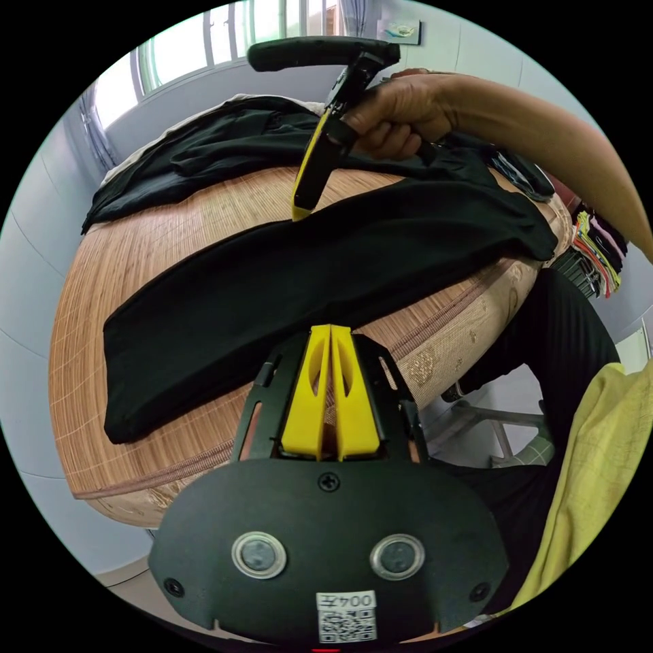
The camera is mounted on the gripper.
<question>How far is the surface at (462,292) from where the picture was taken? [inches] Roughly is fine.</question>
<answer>10 in.</answer>
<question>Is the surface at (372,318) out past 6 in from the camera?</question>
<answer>Yep.</answer>
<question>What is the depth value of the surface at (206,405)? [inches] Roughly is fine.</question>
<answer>8 in.</answer>
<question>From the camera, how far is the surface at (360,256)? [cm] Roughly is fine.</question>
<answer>26 cm.</answer>
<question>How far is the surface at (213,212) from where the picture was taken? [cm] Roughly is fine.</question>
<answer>36 cm.</answer>
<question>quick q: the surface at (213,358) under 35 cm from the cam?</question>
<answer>Yep.</answer>
